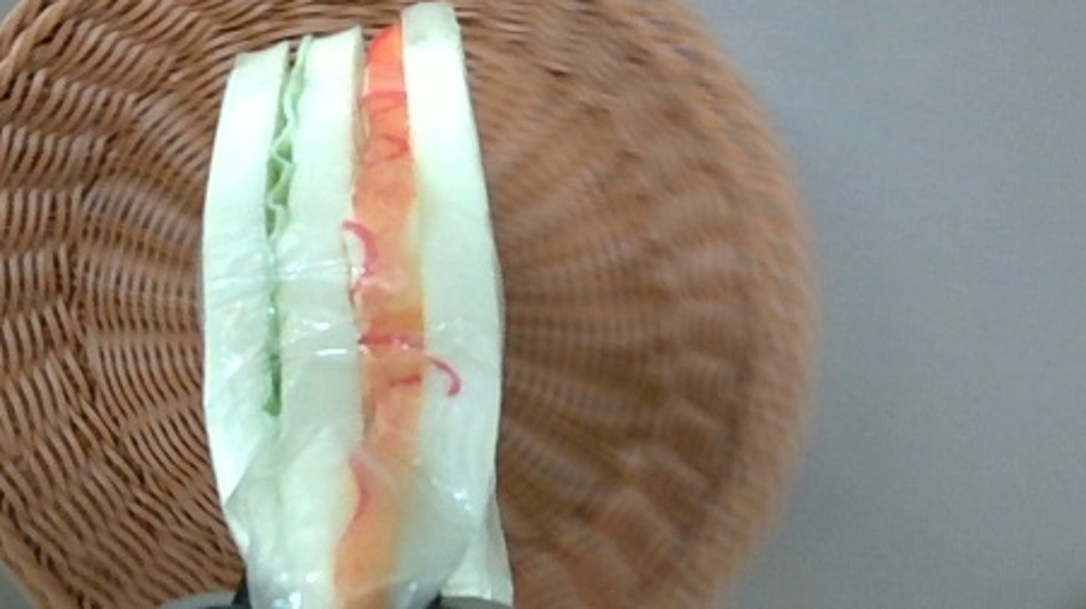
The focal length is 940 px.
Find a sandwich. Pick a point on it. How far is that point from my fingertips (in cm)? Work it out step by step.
Where the fingertips would meet: pixel (356, 554), depth ≈ 16.3 cm
Sandwich: pixel (352, 391), depth ≈ 14.9 cm
Forward = object depth − fingertip depth = 14.9 − 16.3 = -1.4 cm
Right of the fingertips ≈ 0.0 cm
Down from the fingertips ≈ -3.1 cm
Straight-line distance = √(forward² + right² + down²) = √((-1.4)² + 0.0² + (-3.1)²) = 3.4 cm
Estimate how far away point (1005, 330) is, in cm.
32.8
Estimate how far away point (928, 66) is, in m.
0.318
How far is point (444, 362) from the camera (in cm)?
15.1
